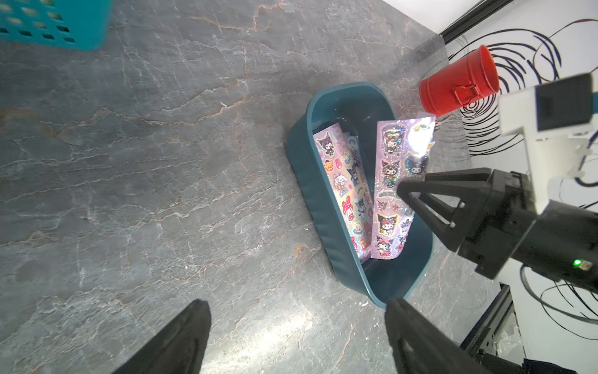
the sticker sheet located at [403, 138] along-axis offset from the jaw tips - 6 in
the dark teal storage box located at [353, 104] separation from fingertips - 11 in
TCP correction for the sticker sheet located at [403, 138] - Right 5 in, up 1 in
